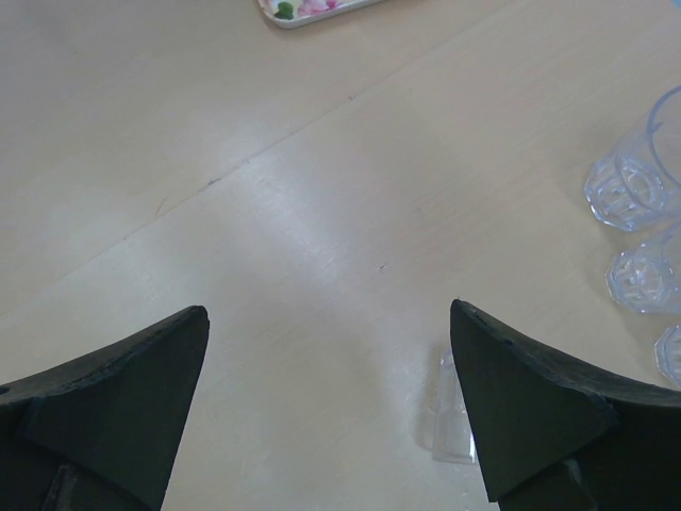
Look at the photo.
> If I'm looking through this camera, how far away is point column 654, row 179 (centimeters)?
33.7
> Could you check if point column 78, row 183 is closer to the camera than 20 cm? Return a boolean.
False
> Which lies at the greater depth: point column 190, row 464 or point column 591, row 104?
point column 591, row 104
> What's the camera's distance to point column 557, row 294 (centimeters)?
32.7
> Find the distance between point column 115, row 329 and the camera. Report lengths in centimeters.
32.4
> What is the depth value of point column 173, row 196 (centimeters)?
34.8
